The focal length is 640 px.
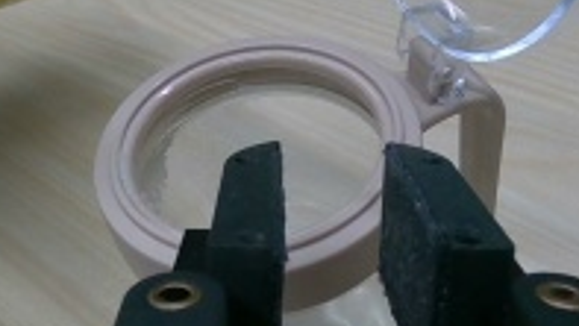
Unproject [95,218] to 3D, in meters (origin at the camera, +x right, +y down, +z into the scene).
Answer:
(-0.081, 0.023, 0.267)

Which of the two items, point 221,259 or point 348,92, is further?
point 348,92

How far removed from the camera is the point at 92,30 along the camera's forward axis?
36.4cm

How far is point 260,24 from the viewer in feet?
1.144

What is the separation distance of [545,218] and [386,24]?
13.9 centimetres

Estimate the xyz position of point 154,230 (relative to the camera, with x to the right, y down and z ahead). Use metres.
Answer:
(-0.029, 0.015, 0.138)

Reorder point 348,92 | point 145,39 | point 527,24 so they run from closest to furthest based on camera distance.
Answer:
point 527,24 < point 348,92 < point 145,39

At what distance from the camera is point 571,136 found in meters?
0.267

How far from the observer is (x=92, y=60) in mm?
344

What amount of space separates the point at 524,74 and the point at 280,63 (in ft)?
0.535

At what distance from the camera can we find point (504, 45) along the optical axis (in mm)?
131

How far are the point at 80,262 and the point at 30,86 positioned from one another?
127 mm

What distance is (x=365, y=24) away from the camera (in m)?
0.337

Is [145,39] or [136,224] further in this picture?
[145,39]

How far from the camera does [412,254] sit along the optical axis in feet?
0.279

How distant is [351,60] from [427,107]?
2.4 cm

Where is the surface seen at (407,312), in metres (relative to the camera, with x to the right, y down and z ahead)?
(0.016, 0.021, 0.088)

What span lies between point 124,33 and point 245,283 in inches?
12.21

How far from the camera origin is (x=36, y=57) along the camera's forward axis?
352 mm

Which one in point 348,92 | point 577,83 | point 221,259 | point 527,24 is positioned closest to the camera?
point 221,259

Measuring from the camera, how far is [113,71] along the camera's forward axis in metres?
0.335

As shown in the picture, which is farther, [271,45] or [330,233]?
[271,45]

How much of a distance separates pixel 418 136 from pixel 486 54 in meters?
0.024
